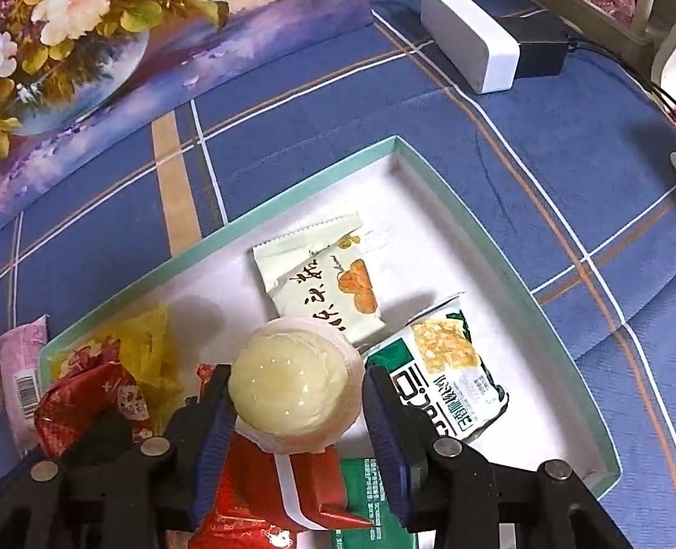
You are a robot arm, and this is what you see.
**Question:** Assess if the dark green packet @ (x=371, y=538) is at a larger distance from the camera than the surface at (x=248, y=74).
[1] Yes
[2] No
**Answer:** [2] No

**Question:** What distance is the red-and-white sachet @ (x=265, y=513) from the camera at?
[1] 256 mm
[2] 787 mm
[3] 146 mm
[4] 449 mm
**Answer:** [3] 146 mm

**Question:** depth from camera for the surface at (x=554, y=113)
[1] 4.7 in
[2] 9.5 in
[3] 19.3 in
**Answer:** [2] 9.5 in

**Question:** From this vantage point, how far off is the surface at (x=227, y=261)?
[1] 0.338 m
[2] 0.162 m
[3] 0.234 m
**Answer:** [3] 0.234 m

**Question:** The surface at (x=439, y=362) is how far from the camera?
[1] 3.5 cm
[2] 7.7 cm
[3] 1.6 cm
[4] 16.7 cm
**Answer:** [4] 16.7 cm

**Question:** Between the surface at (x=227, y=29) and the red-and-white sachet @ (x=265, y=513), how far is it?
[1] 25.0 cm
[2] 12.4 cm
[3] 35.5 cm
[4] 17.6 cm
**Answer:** [3] 35.5 cm

